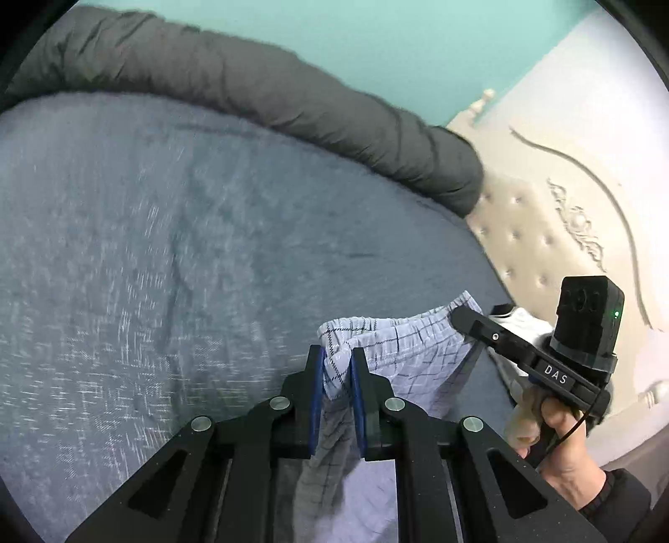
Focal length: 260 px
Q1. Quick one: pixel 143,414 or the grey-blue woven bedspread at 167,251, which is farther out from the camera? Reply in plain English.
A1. Between pixel 143,414 and the grey-blue woven bedspread at 167,251, the one that lies farther from the camera is the grey-blue woven bedspread at 167,251.

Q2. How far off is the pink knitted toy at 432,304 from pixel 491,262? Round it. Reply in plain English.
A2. I don't see any pink knitted toy in this image.

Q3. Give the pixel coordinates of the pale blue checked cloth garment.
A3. 410,355

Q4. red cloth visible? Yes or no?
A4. No.

